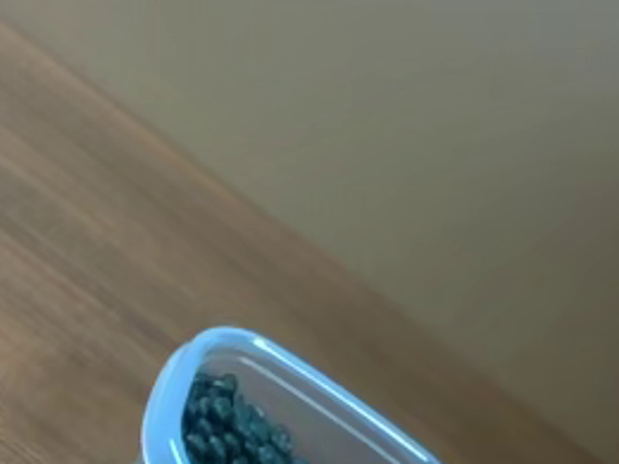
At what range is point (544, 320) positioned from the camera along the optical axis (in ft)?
2.207

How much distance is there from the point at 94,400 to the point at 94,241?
0.398ft

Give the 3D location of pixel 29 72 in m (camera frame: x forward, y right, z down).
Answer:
(0.554, -0.208, -0.118)

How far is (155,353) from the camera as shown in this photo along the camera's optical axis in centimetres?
41.2

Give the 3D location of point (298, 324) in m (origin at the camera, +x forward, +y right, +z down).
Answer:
(0.537, -0.008, 0.063)

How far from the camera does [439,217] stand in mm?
641

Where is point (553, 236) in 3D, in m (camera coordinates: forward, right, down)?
(0.641, 0.197, 0.003)

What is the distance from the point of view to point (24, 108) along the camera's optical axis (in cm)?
51.1

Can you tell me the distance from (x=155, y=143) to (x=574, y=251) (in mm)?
350

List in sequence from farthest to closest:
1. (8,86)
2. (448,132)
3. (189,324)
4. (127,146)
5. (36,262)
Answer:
(448,132)
(127,146)
(8,86)
(189,324)
(36,262)

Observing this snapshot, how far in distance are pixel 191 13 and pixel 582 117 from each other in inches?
12.21

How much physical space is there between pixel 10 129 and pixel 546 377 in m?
0.491

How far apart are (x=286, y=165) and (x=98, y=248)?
0.723 ft

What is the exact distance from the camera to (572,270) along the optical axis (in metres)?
0.652

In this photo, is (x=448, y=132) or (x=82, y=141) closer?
(x=82, y=141)

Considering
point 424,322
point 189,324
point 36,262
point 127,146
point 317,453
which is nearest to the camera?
point 317,453

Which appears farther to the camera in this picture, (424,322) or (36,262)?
(424,322)

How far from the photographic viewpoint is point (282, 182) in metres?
0.637

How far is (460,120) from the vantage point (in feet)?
1.984

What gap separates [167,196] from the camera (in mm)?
551

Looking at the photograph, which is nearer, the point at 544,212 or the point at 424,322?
the point at 544,212

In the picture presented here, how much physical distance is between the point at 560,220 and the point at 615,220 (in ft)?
0.139

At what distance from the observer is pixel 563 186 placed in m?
0.622
